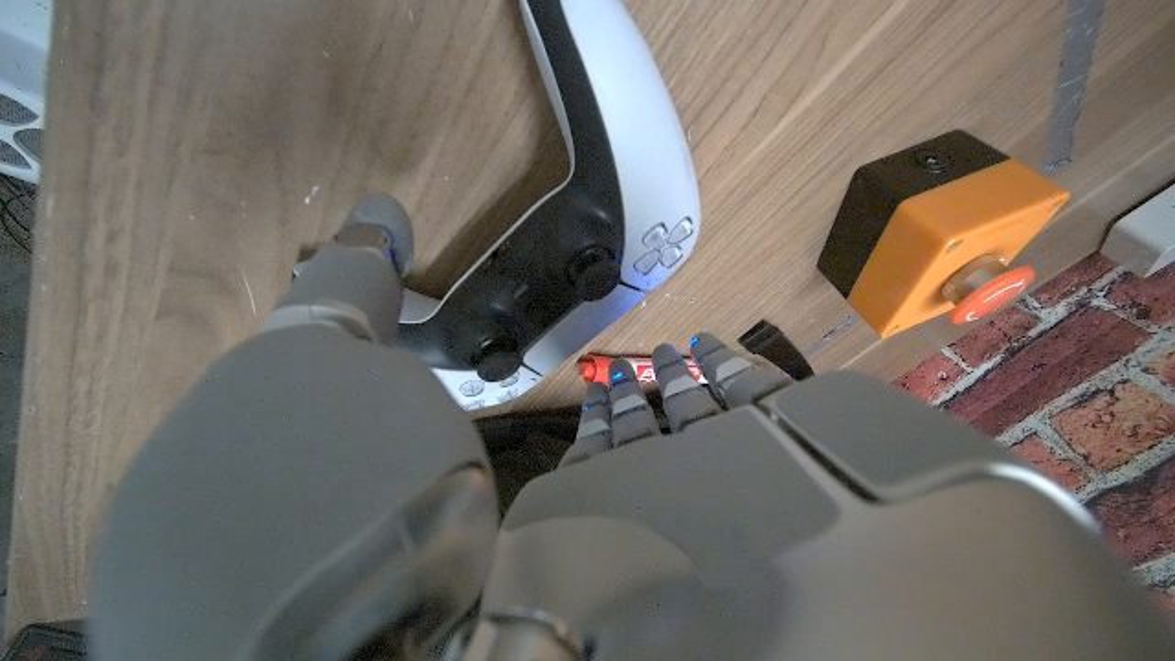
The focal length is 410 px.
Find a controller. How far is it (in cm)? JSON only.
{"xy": [584, 228], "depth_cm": 14.4}
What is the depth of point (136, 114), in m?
0.117
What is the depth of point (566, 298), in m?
0.161
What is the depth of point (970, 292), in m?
0.216
